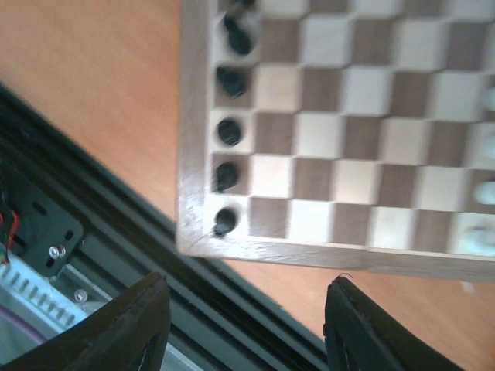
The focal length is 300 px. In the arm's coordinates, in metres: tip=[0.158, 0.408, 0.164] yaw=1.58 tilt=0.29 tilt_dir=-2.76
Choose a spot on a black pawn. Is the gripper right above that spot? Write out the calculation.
Black pawn: pixel (226, 219)
Going straight down, the gripper lands at: (271, 199)
Gap right in the image ≈ -0.033 m
Gap up in the image ≈ -0.016 m
Image right, in the arm's axes = (cos(yaw), sin(yaw)) = (cos(1.58), sin(1.58)) = (-0.009, 1.000)
Image up, in the arm's axes = (-sin(yaw), cos(yaw)) = (-1.000, -0.009)
Move = gap right * image right + gap up * image up = -0.033 * (-0.009, 1.000) + (-0.016) * (-1.000, -0.009) = (0.016, -0.033) m
Target = tip + move = (0.158, 0.408) + (0.016, -0.033) = (0.174, 0.375) m
Length of the move = sqrt(0.016^2 + (-0.033)^2) = 0.037 m
Lined up (within 0.02 m)? 0.037 >= 0.02, so no
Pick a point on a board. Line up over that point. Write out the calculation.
Board: pixel (363, 158)
Going straight down, the gripper lands at: (271, 199)
Gap right in the image ≈ 0.063 m
Gap up in the image ≈ 0.030 m
Image right, in the arm's axes = (cos(yaw), sin(yaw)) = (cos(1.58), sin(1.58)) = (-0.009, 1.000)
Image up, in the arm's axes = (-sin(yaw), cos(yaw)) = (-1.000, -0.009)
Move = gap right * image right + gap up * image up = 0.063 * (-0.009, 1.000) + 0.030 * (-1.000, -0.009) = (-0.031, 0.063) m
Target = tip + move = (0.158, 0.408) + (-0.031, 0.063) = (0.127, 0.471) m
Length of the move = sqrt((-0.031)^2 + 0.063^2) = 0.070 m
Lined up already (within 0.02 m)? 0.070 >= 0.02, so no
